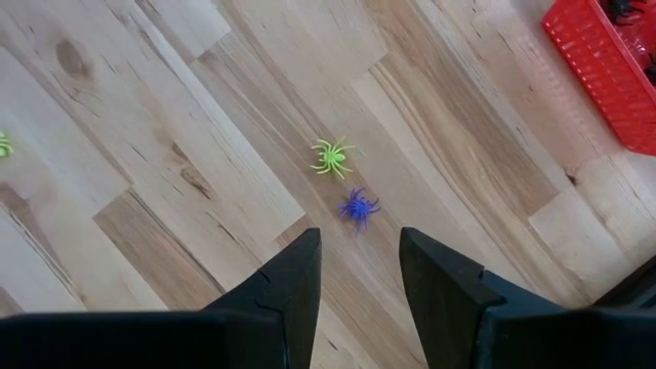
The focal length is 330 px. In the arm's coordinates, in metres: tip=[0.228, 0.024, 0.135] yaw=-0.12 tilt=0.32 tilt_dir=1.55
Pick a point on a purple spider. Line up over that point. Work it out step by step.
Purple spider: pixel (359, 208)
Spot straight below the gripper: (353, 201)
Gap right in the image: about 0.005 m
Gap up in the image: about -0.004 m
Image right, in the arm's axes = (cos(yaw), sin(yaw)) = (cos(-0.12), sin(-0.12)) = (0.993, -0.120)
Image up, in the arm's axes = (-sin(yaw), cos(yaw)) = (0.120, 0.993)
Move = gap right * image right + gap up * image up = 0.005 * (0.993, -0.120) + (-0.004) * (0.120, 0.993) = (0.004, -0.005) m
Goal = tip + move = (0.228, 0.024) + (0.004, -0.005) = (0.232, 0.019) m
Distance to move = sqrt(0.004^2 + (-0.005)^2) = 0.006 m
Lined up before moving (within 0.02 m)? 0.006 < 0.02, so yes
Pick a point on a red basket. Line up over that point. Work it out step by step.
Red basket: pixel (605, 49)
Spot straight below the gripper: (353, 201)
Gap right in the image: about 0.162 m
Gap up in the image: about 0.104 m
Image right, in the arm's axes = (cos(yaw), sin(yaw)) = (cos(-0.12), sin(-0.12)) = (0.993, -0.120)
Image up, in the arm's axes = (-sin(yaw), cos(yaw)) = (0.120, 0.993)
Move = gap right * image right + gap up * image up = 0.162 * (0.993, -0.120) + 0.104 * (0.120, 0.993) = (0.173, 0.084) m
Goal = tip + move = (0.228, 0.024) + (0.173, 0.084) = (0.401, 0.108) m
Distance to move = sqrt(0.173^2 + 0.084^2) = 0.192 m
Lined up before moving (within 0.02 m)? 0.192 >= 0.02, so no
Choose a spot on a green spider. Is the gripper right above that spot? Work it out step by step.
Green spider: pixel (331, 155)
Spot straight below the gripper: (353, 201)
Gap right in the image: about -0.017 m
Gap up in the image: about 0.036 m
Image right, in the arm's axes = (cos(yaw), sin(yaw)) = (cos(-0.12), sin(-0.12)) = (0.993, -0.120)
Image up, in the arm's axes = (-sin(yaw), cos(yaw)) = (0.120, 0.993)
Move = gap right * image right + gap up * image up = -0.017 * (0.993, -0.120) + 0.036 * (0.120, 0.993) = (-0.013, 0.038) m
Goal = tip + move = (0.228, 0.024) + (-0.013, 0.038) = (0.215, 0.062) m
Distance to move = sqrt((-0.013)^2 + 0.038^2) = 0.040 m
Lined up (within 0.02 m)? 0.040 >= 0.02, so no
